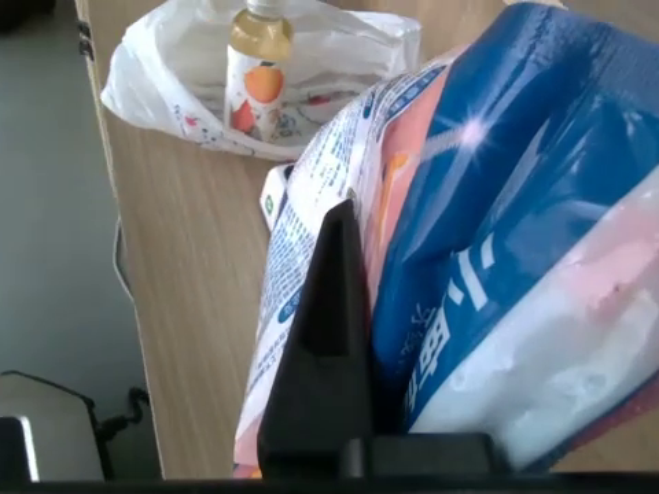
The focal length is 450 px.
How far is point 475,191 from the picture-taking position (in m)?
0.064

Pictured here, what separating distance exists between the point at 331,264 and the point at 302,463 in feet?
0.122

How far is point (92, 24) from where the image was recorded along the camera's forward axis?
602mm

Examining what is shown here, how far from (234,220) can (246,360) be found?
15.5 cm

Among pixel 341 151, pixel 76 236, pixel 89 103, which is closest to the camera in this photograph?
pixel 341 151

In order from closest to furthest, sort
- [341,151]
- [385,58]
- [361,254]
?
[361,254] < [341,151] < [385,58]

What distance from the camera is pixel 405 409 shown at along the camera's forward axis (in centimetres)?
7.2

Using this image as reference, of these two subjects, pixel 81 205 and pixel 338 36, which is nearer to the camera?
pixel 338 36

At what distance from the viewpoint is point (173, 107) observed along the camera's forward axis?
477 millimetres

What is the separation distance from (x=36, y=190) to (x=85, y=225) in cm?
19.4

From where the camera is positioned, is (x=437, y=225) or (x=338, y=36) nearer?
(x=437, y=225)

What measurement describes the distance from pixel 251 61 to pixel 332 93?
21.1 centimetres

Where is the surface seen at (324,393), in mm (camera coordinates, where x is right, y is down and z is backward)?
(-1, 22, -68)

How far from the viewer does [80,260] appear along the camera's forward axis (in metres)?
1.192

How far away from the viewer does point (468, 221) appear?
0.065 m

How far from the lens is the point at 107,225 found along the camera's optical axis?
50.06 inches

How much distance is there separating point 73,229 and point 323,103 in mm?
954

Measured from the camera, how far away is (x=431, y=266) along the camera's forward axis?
0.066m

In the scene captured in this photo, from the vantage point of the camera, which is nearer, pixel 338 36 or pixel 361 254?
pixel 361 254

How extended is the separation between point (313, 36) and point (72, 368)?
90.7cm

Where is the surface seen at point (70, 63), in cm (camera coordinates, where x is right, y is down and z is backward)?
(-95.3, -67.7, -164.2)

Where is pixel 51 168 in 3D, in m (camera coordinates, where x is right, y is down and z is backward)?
(-0.839, -0.239, -1.348)

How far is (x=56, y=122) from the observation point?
4.788ft
